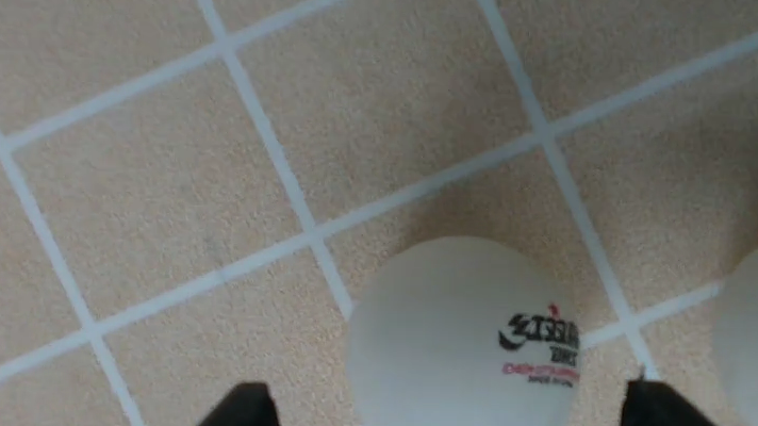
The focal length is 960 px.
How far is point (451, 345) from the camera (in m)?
0.148
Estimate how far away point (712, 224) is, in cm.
18.0
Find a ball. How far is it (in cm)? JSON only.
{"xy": [462, 331], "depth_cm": 14.8}
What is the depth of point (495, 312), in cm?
15.0
